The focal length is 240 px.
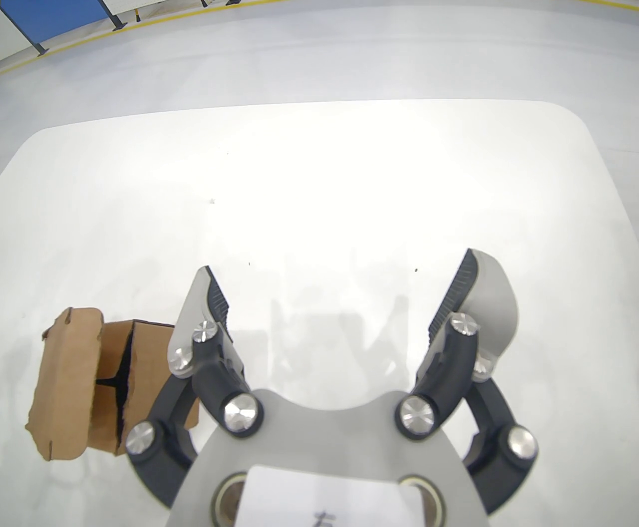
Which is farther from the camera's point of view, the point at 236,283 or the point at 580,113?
the point at 580,113

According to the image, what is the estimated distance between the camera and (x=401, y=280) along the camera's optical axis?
236 millimetres

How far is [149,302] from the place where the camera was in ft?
0.826

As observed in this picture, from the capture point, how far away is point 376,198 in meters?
0.277

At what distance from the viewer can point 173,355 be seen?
0.078m

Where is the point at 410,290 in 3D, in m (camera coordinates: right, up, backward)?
(0.079, -0.033, -0.231)

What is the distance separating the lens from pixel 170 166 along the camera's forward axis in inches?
13.13

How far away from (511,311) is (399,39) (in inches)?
87.04

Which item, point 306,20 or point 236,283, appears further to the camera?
point 306,20

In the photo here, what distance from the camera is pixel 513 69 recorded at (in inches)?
53.69

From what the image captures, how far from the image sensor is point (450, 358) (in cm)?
6.9

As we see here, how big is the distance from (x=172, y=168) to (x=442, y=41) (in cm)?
205.7

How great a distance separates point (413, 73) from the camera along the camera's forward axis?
1.427m

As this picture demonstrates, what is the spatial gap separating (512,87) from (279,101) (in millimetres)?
1357

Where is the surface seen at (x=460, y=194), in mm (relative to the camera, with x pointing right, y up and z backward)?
(148, 69, -268)

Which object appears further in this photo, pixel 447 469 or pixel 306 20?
pixel 306 20

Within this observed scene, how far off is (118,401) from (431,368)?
193mm

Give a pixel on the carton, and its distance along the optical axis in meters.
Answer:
[135, 369], 0.152 meters
